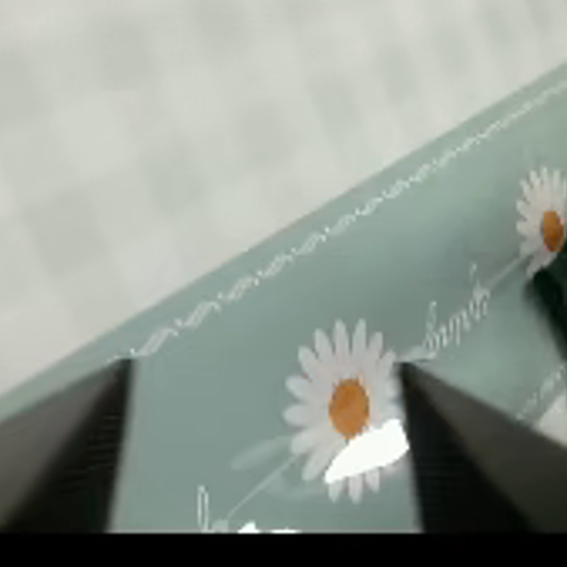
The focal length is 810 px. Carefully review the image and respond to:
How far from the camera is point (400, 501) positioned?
1.899 feet

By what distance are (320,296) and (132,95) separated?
0.595 feet

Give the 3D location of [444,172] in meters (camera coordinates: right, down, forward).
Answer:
(0.128, -0.088, 0.641)

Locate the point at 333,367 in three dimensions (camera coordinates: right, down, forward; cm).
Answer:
(3.4, 5.7, 54.5)

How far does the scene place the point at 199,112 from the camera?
489 mm

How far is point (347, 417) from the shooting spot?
54.9 cm

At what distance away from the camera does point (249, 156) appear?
51.2 centimetres

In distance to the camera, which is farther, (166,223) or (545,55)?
(545,55)

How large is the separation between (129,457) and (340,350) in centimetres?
17.3

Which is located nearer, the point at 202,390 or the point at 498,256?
the point at 202,390

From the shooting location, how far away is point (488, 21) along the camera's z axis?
0.700m

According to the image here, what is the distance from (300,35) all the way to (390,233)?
0.156m

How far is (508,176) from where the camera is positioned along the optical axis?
27.53 inches

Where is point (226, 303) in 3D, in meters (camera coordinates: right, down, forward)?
(-0.035, 0.012, 0.491)

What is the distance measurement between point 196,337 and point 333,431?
0.415ft

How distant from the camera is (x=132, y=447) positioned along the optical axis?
1.447 feet

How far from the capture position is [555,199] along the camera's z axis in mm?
747

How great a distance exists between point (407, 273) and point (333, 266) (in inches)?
2.98

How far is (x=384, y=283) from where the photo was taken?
585 millimetres

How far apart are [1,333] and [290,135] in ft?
0.768

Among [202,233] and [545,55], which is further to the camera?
[545,55]
